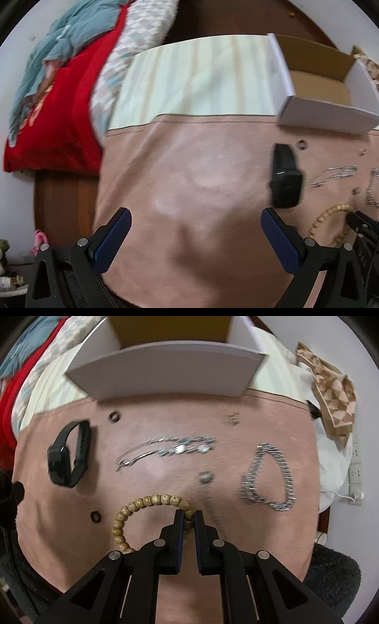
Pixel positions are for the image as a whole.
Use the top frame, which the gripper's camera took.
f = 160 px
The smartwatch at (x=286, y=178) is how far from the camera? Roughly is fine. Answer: About 127 mm.
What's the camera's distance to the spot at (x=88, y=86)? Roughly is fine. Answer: About 255 mm.
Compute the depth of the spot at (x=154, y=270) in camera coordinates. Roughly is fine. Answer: About 177 mm.
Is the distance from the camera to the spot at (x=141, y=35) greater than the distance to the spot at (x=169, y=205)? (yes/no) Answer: Yes.
